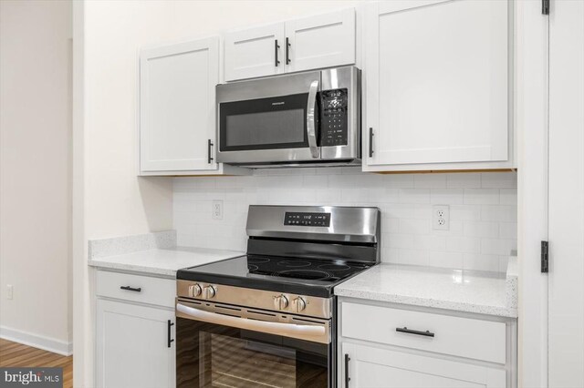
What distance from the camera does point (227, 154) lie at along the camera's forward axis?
2324mm

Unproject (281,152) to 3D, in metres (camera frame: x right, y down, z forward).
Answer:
(-0.05, -0.20, 2.16)

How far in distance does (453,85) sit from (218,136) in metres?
1.16

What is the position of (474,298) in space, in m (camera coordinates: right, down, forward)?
(0.63, 0.36, 1.57)

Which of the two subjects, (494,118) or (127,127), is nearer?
(494,118)

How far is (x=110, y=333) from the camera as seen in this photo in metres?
2.37

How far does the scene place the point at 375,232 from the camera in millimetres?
2207

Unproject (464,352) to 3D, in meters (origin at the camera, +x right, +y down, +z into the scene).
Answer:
(0.58, 0.53, 1.53)

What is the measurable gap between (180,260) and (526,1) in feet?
6.12

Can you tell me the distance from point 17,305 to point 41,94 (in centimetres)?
169

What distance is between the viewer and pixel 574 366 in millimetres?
1365

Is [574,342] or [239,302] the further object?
[239,302]

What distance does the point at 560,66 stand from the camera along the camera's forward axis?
1359 mm

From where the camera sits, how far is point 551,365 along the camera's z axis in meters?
1.39

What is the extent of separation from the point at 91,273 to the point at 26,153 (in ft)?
5.49

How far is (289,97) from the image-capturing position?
2135 millimetres

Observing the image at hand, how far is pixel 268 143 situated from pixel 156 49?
0.96 metres

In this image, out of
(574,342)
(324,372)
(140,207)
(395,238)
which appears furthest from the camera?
(140,207)

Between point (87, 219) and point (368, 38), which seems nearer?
point (368, 38)

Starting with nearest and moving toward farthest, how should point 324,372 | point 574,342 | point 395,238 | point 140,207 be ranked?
point 574,342 < point 324,372 < point 395,238 < point 140,207

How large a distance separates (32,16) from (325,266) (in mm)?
3024

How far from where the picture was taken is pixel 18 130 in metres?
3.60

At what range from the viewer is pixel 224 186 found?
2748 millimetres
